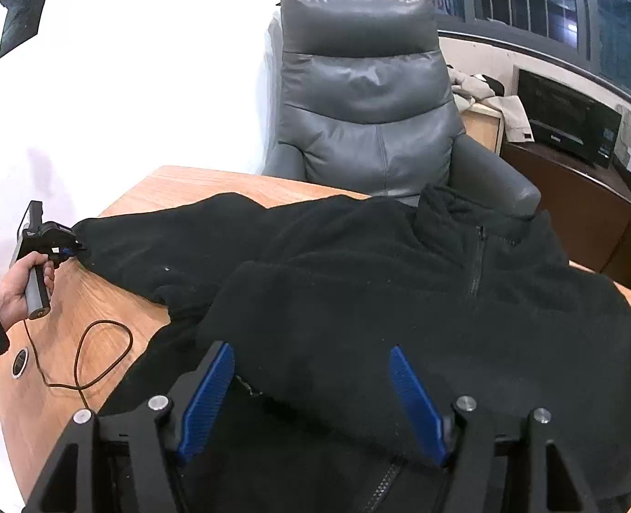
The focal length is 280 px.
Report the depth value at the surface at x=498, y=94.
It's 0.855 m away.
am i right that the surface at x=194, y=127 is further from camera than the surface at x=491, y=219
Write 1 for yes and 0 for no.
1
What's the distance to the surface at x=296, y=68 from the camera position?
It's roughly 0.756 m from the lens.
Tell me how far into the scene the surface at x=533, y=164 sits, measured from the camera.
0.830 m, roughly.
Guess how far the surface at x=443, y=238 is from the lens.
Looks like 0.308 m.
What's the distance to the surface at x=418, y=413 from the camera position?
It's 0.079 m away.
How far is the surface at x=533, y=164 to the surface at x=491, y=219?
Straight line: 0.881 m.
